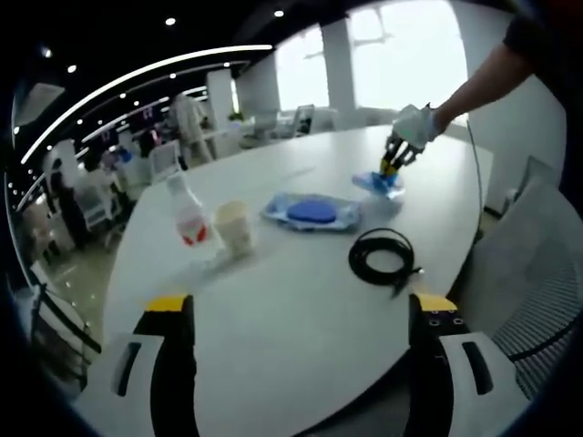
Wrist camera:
Looking at this photo, what's the depth of point <255, 327> (centimetres)? Tell me briefly. -> Looks like 22cm.
Is point <139, 159> nearer to the camera than point <256, 97>, or the other way round? Tell me briefly. -> Point <139, 159> sits closer.
What's the camera depth reading for point <228, 137> (centimetres)? Tell me briefly. -> 288cm from the camera.
Please tell me the depth of point <376, 138> as seen from the camera. (in centimetres) Tell me briefly. -> About 112cm.
